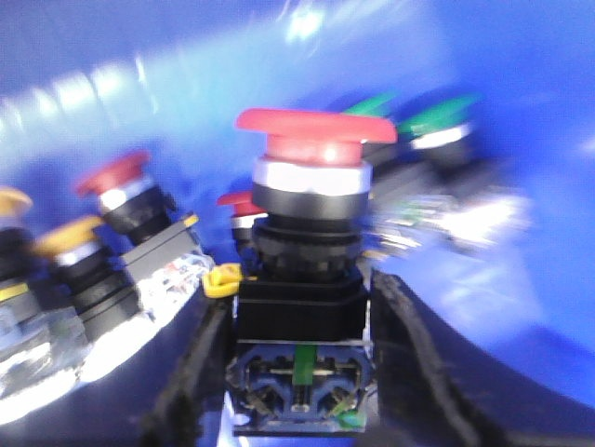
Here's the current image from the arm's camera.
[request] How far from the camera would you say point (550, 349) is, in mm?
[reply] ~249 mm
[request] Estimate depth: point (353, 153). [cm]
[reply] ~10.6 cm
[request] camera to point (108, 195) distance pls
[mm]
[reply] ~211 mm
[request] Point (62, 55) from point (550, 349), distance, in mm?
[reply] ~301 mm
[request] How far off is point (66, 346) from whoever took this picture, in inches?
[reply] ~7.4 in
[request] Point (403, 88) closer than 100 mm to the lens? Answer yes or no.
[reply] no
